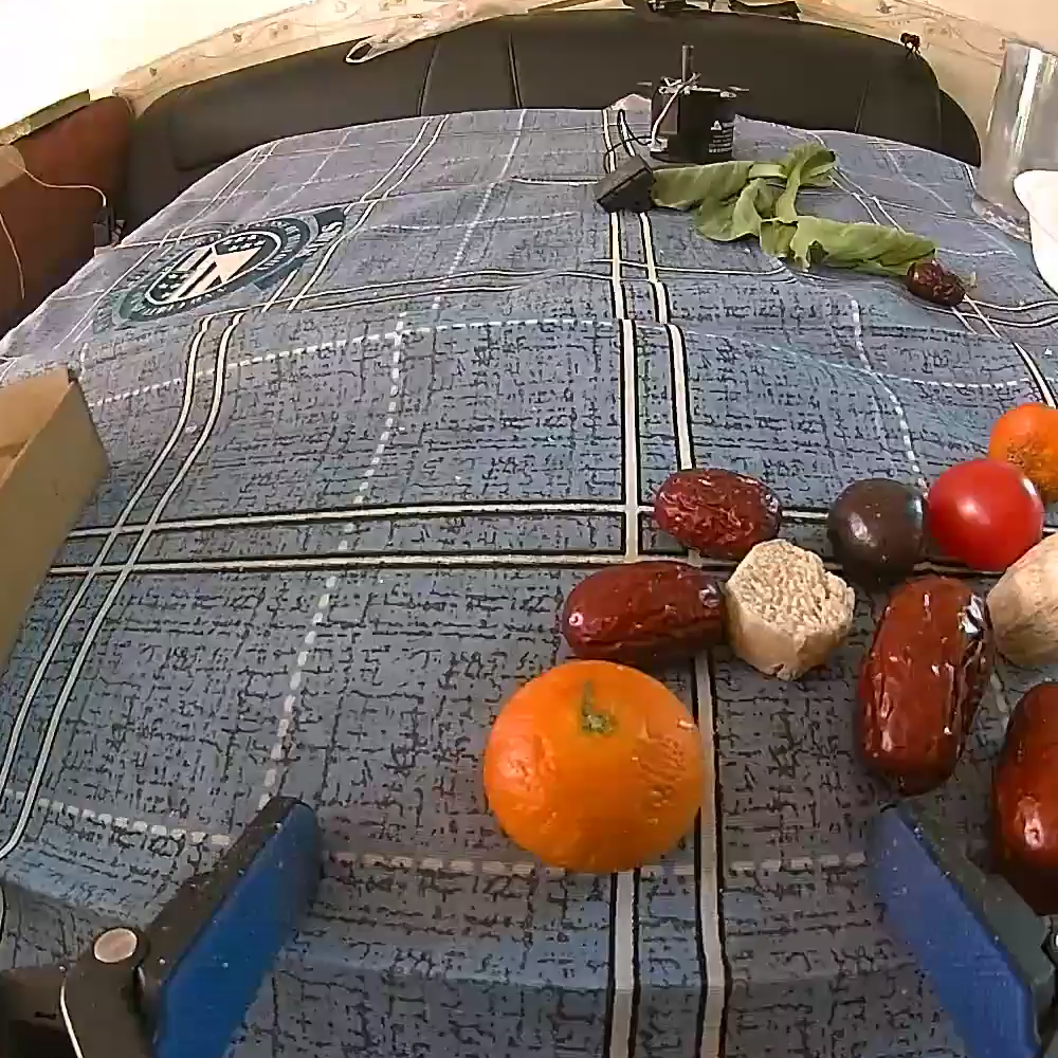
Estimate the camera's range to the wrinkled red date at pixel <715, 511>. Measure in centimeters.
14.3 centimeters or so.
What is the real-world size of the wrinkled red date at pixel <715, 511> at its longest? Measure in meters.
My estimate is 0.029 meters.
